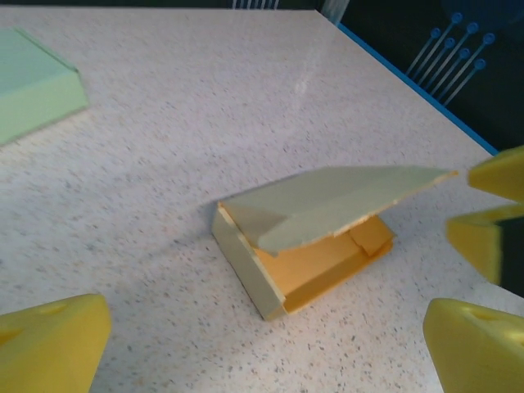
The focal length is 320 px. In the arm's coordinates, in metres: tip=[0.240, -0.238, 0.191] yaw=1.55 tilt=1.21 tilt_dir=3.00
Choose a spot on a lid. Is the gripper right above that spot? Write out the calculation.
Lid: pixel (284, 214)
Where the gripper would land: below the image
Gap right in the image ≈ 0.036 m
Gap up in the image ≈ 0.100 m
Image right, in the arm's axes = (cos(yaw), sin(yaw)) = (cos(1.55), sin(1.55)) = (0.021, 1.000)
Image up, in the arm's axes = (-sin(yaw), cos(yaw)) = (-1.000, 0.021)
Move = gap right × image right + gap up × image up = 0.036 × (0.021, 1.000) + 0.100 × (-1.000, 0.021) = (-0.099, 0.038) m
Target = tip + move = (0.240, -0.238) + (-0.099, 0.038) = (0.141, -0.200) m
Distance to move = √((-0.099)² + 0.038²) = 0.106 m
Lined up (within 0.02 m)? 0.106 ≥ 0.02, so no
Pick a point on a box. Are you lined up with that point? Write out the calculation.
Box: pixel (295, 235)
Where the gripper would land: below the image
Gap right in the image ≈ 0.036 m
Gap up in the image ≈ 0.072 m
Image right, in the arm's axes = (cos(yaw), sin(yaw)) = (cos(1.55), sin(1.55)) = (0.021, 1.000)
Image up, in the arm's axes = (-sin(yaw), cos(yaw)) = (-1.000, 0.021)
Move = gap right × image right + gap up × image up = 0.036 × (0.021, 1.000) + 0.072 × (-1.000, 0.021) = (-0.071, 0.038) m
Target = tip + move = (0.240, -0.238) + (-0.071, 0.038) = (0.169, -0.200) m
Distance to move = √((-0.071)² + 0.038²) = 0.081 m
Lined up (within 0.02 m)? 0.081 ≥ 0.02, so no
